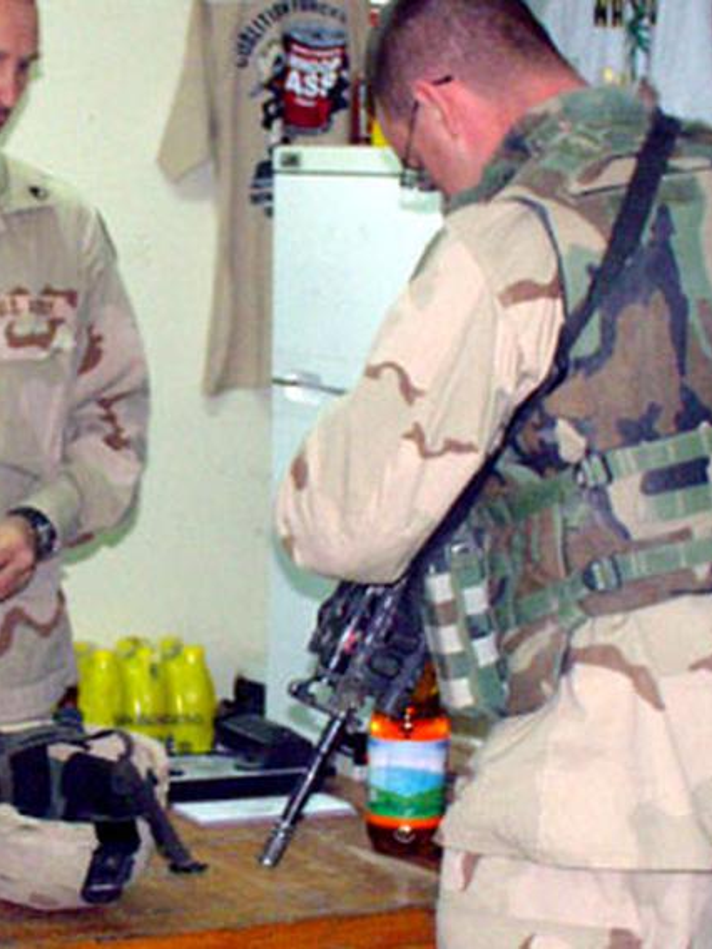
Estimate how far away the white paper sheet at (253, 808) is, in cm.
246.0
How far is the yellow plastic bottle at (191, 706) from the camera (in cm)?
547.7
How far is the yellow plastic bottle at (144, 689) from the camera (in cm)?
544.1
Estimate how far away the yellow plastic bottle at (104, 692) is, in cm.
542.2
